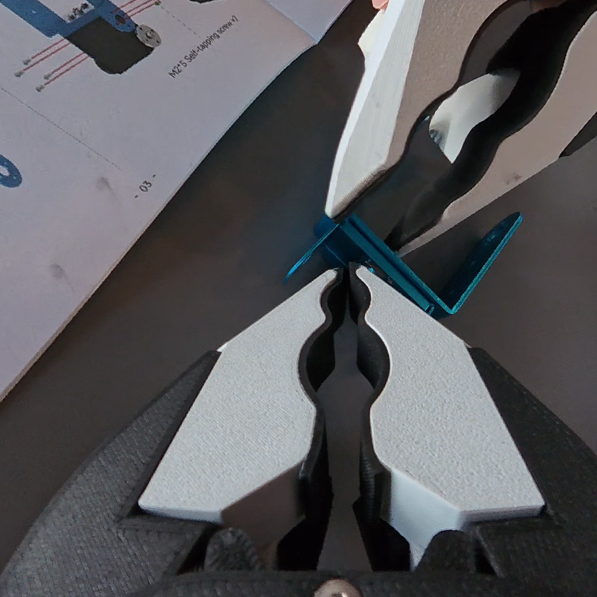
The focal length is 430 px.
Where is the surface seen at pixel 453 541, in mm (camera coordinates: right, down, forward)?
(22, 34, 56)

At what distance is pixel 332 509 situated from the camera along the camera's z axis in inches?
5.29

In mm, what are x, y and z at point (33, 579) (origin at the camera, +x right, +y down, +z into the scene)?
(-34, 37, 61)

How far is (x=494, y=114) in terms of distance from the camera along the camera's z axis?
13.3cm

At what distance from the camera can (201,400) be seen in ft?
0.282

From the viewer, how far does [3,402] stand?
0.124 metres

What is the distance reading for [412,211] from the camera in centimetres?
14.1

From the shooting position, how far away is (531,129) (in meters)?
0.123

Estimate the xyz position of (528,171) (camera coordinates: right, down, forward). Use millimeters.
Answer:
(76, -41, 130)

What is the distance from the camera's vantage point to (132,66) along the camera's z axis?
149 mm

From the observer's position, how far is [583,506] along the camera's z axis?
5.8 centimetres

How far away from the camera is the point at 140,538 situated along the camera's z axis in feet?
0.208
